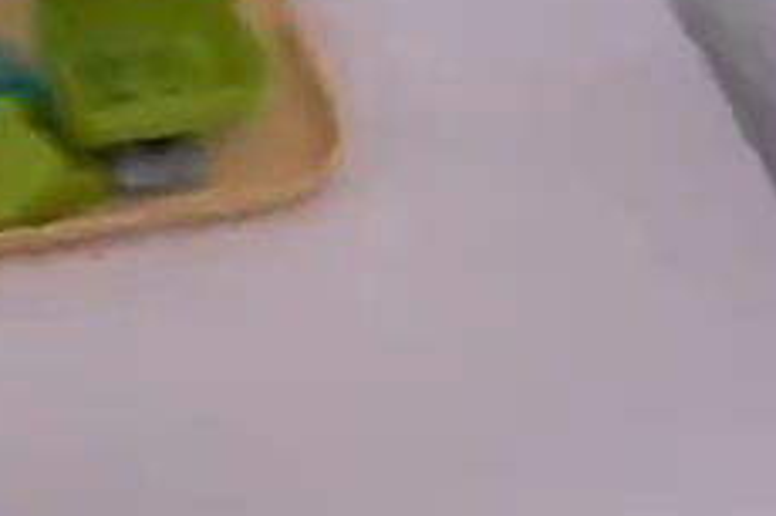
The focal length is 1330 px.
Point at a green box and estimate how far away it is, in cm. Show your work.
Location: (150, 52)
Edges: (44, 60), (251, 30)
Apparent span = sqrt((251 - 44)^2 + (60 - 30)^2) = 209 px
True span: about 6.9 cm
Depth = focal length * true span / apparent span = 1330 * 6.9 / 209 = 43.9 cm
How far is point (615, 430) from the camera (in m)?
0.43
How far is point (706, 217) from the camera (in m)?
0.48
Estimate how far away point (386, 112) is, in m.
0.48
